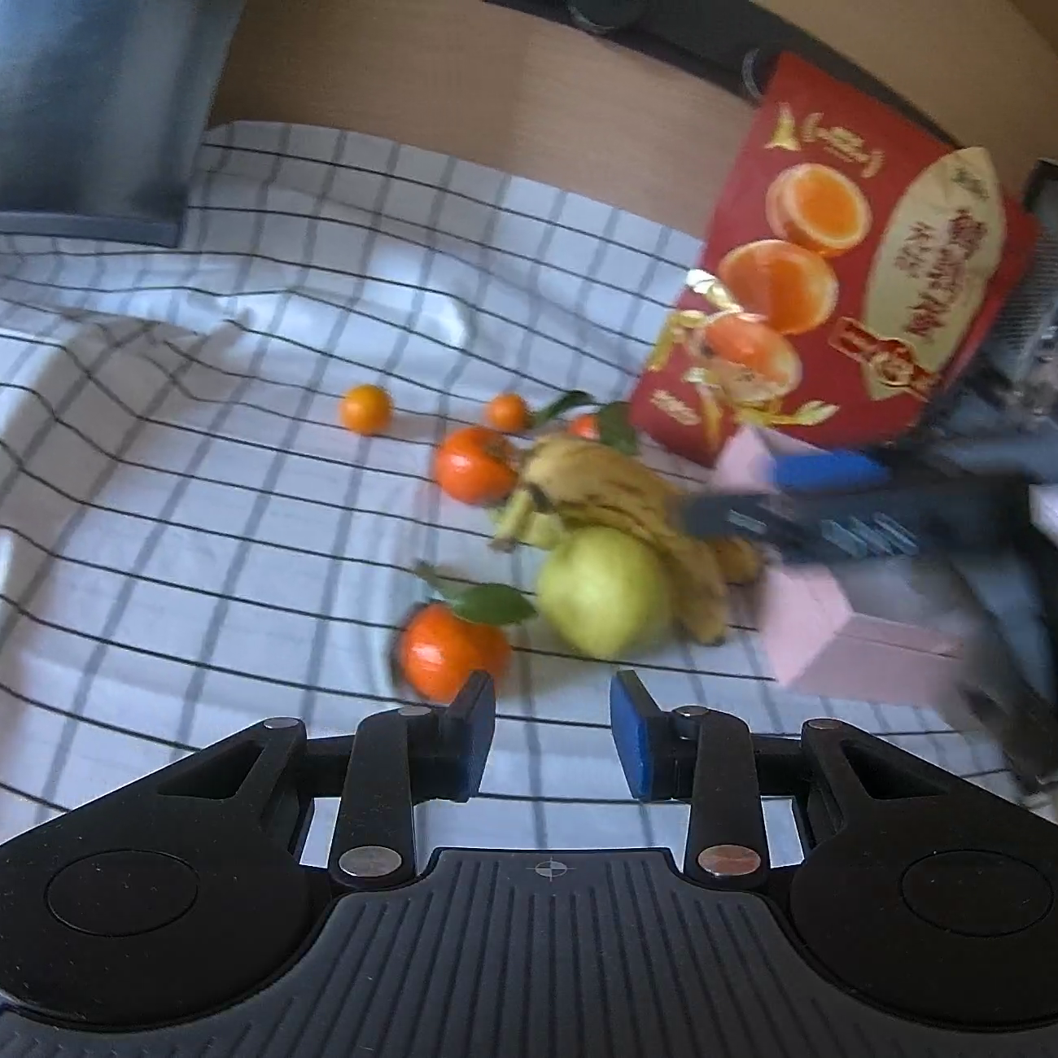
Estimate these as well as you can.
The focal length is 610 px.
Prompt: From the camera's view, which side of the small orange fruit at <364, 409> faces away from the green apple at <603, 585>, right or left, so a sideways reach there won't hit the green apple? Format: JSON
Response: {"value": "left"}

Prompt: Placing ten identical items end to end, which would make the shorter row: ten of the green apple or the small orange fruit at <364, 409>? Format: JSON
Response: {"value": "the small orange fruit"}

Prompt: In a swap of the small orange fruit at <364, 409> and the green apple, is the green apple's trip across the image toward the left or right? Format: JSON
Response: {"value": "left"}

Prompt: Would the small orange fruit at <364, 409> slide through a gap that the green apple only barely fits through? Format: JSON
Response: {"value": "yes"}

